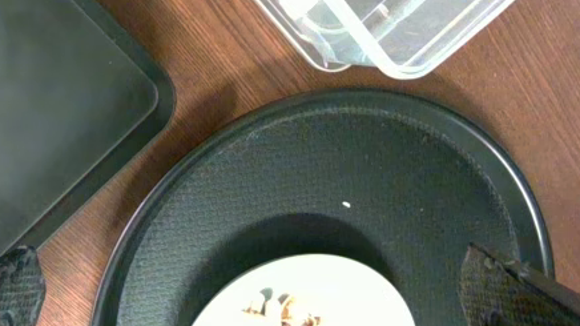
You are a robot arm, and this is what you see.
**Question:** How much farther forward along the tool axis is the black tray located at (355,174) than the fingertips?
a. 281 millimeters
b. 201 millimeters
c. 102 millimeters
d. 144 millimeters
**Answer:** b

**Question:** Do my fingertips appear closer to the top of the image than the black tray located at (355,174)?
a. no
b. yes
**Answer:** a

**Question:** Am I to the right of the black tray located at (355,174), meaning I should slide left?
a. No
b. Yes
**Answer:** a

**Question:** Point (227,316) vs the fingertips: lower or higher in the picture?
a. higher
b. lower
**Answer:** b

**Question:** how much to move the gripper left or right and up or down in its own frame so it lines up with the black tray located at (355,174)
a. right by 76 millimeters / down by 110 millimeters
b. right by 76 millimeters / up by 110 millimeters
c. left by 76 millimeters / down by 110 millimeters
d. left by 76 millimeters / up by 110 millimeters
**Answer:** a

